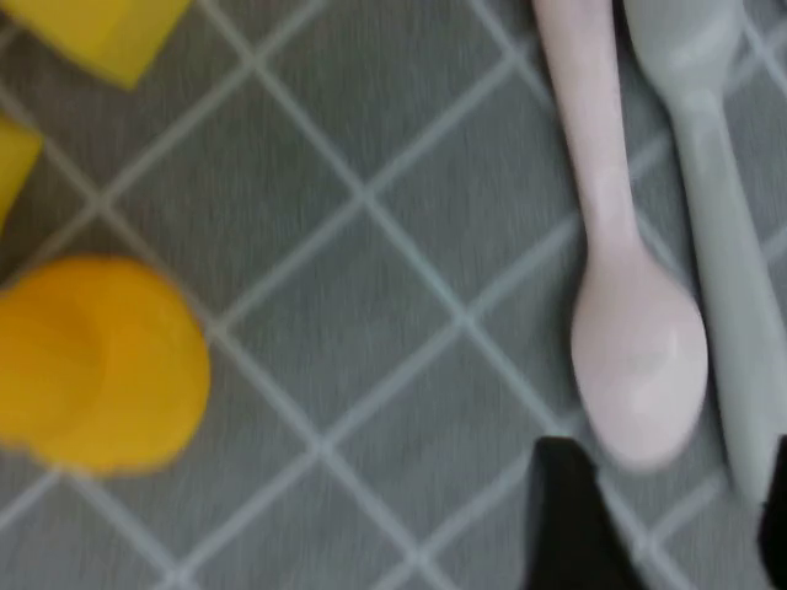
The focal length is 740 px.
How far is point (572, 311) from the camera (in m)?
0.199
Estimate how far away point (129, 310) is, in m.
0.160
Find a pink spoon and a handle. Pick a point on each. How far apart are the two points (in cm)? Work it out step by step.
Pink spoon: at (637, 332), depth ≈ 18.5 cm
Handle: at (742, 307), depth ≈ 20.1 cm
Difference across the image ≈ 3.4 cm
Depth difference = 20.1 − 18.5 = 1.6 cm
Total distance = √(difference across the image² + depth difference²) = √(3.4² + 1.6²) = 3.8 cm
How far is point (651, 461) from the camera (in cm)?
19.7
